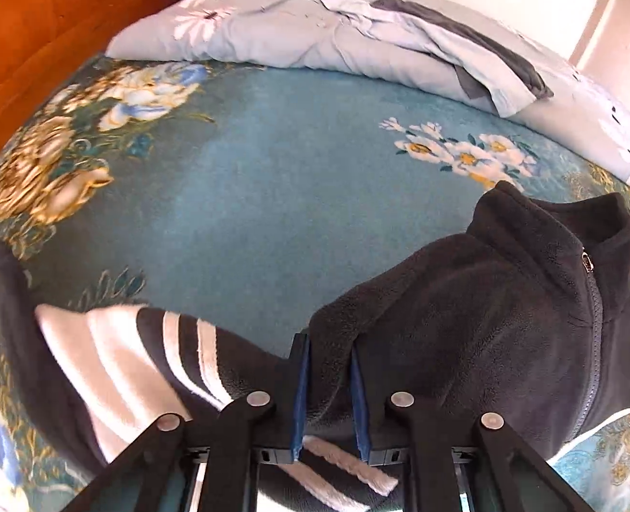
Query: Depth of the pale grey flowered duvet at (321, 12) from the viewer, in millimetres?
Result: Around 432 millimetres.
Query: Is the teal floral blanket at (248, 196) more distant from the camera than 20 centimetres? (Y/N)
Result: Y
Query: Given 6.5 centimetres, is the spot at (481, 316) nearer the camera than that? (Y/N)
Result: N
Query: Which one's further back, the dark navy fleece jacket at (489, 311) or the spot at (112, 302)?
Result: The spot at (112, 302), it's more distant.
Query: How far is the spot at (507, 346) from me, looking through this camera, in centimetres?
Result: I'd estimate 12.0 centimetres.
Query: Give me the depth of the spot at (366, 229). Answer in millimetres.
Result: The spot at (366, 229) sits about 250 millimetres away.
